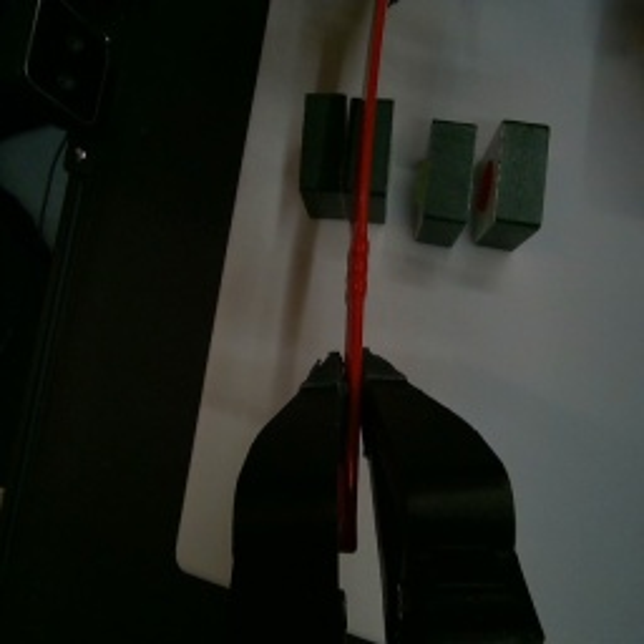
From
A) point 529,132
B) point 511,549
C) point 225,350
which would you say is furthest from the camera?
point 225,350

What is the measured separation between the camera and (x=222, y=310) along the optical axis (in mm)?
221

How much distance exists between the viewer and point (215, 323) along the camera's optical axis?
0.221 meters

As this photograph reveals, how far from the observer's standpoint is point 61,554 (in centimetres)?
22.5

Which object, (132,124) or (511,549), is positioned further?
(132,124)

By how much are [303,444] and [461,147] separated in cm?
14.3

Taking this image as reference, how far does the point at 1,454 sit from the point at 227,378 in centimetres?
14.7

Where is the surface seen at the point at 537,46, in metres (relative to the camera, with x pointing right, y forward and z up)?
(0.116, 0.212, 0.113)

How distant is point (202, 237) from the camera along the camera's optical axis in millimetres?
224

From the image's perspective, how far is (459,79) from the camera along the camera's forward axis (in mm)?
215

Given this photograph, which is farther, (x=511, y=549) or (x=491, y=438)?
(x=491, y=438)

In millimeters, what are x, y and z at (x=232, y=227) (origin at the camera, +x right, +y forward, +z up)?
(-52, 223, 40)

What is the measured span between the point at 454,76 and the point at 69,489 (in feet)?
0.922

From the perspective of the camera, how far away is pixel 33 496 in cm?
22.9

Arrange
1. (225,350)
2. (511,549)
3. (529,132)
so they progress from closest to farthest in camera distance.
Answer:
(511,549), (529,132), (225,350)

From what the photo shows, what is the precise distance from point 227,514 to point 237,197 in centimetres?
13.2

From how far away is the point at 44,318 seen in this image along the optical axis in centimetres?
23.2

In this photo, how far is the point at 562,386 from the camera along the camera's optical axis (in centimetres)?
20.1

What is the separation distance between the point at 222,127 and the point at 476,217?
147mm

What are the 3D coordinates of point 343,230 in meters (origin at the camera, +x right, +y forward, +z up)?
(0.010, 0.217, 0.038)

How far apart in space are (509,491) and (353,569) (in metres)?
0.158

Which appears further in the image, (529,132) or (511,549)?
(529,132)

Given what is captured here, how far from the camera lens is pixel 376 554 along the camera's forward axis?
209 mm
